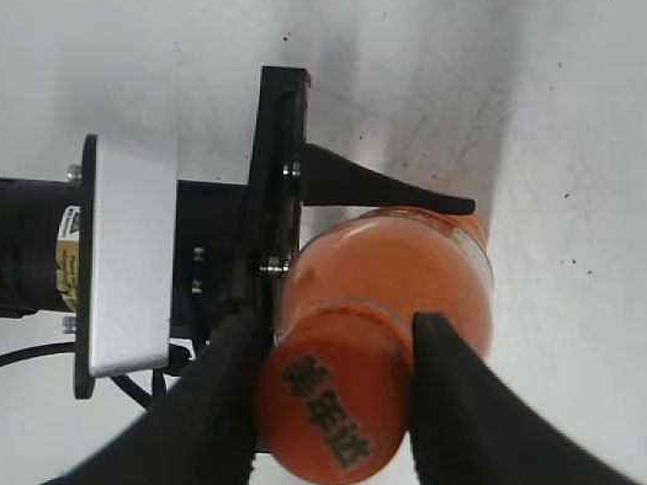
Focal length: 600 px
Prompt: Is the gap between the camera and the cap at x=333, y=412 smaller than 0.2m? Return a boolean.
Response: true

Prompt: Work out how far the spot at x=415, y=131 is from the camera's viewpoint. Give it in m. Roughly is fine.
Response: It's roughly 0.33m from the lens.

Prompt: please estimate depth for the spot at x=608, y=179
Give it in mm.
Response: It's roughly 307mm from the lens.

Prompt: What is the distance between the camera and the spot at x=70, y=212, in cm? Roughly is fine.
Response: 22cm or so.

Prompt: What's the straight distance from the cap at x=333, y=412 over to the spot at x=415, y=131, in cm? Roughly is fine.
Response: 24cm or so.

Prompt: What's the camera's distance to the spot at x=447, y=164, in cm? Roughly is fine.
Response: Around 33cm.

